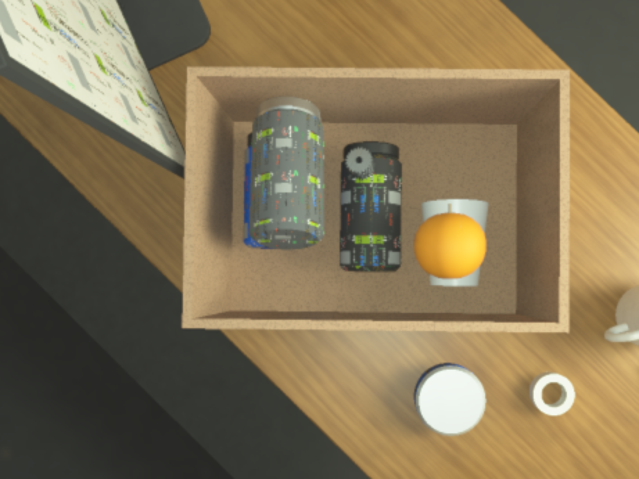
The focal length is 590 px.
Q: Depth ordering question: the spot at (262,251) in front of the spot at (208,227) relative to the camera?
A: no
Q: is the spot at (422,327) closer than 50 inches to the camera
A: yes
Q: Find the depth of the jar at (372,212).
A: The jar at (372,212) sits about 26.5 inches away.
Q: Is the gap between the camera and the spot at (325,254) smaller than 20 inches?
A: no
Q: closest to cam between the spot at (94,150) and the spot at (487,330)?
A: I'd say the spot at (487,330).
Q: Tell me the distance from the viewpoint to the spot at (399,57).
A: Roughly 30.0 inches.
